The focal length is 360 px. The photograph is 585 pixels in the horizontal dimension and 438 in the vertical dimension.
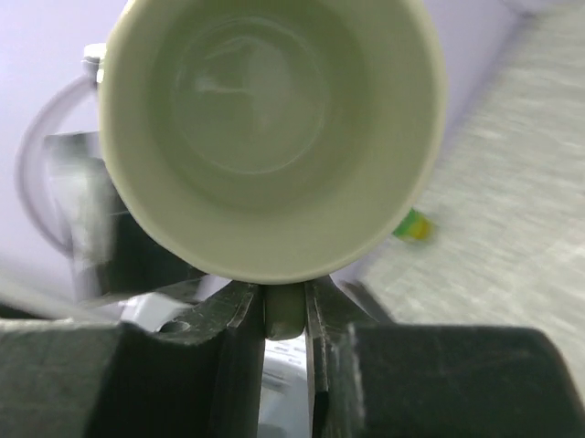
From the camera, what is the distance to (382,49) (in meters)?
0.11

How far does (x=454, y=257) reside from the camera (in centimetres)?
62.6

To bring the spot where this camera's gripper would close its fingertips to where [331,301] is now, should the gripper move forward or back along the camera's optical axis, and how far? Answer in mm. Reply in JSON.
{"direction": "back", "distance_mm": 58}

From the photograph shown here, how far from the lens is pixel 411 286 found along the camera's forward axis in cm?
68.5

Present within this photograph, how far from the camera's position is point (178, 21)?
0.361ft

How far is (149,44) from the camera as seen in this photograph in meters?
0.10

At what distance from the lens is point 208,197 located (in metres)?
0.14

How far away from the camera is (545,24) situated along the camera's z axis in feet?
2.31

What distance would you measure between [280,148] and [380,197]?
0.202 ft

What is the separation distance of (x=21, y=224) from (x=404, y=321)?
762mm

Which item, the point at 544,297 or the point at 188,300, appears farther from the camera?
the point at 544,297

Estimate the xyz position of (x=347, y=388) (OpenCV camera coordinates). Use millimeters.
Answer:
(4, 15, 32)

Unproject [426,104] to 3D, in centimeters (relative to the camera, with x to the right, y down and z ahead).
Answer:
(3.5, -3.1, 9.9)

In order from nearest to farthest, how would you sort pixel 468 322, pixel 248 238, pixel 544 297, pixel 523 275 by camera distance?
pixel 248 238
pixel 544 297
pixel 523 275
pixel 468 322

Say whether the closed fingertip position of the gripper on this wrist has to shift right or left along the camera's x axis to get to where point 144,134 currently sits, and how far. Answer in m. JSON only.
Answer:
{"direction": "left", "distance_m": 0.044}

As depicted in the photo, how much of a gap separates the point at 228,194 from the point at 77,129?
684 mm

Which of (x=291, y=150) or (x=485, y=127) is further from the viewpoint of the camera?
(x=485, y=127)

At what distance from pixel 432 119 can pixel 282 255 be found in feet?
0.20

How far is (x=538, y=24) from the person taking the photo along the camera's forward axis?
0.72 meters

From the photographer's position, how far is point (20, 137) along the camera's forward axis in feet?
2.17

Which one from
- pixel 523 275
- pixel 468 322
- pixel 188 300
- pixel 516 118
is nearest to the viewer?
pixel 188 300

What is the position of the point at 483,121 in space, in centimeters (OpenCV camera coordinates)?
(37.5, -19.4, 72.5)

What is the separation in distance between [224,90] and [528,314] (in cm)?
50.3

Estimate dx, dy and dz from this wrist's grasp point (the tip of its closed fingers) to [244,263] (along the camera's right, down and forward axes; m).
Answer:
(-0.011, -0.004, -0.040)

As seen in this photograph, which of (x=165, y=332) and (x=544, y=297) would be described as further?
(x=544, y=297)

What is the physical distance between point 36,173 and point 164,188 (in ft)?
2.41

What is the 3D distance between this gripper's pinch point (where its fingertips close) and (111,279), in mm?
107
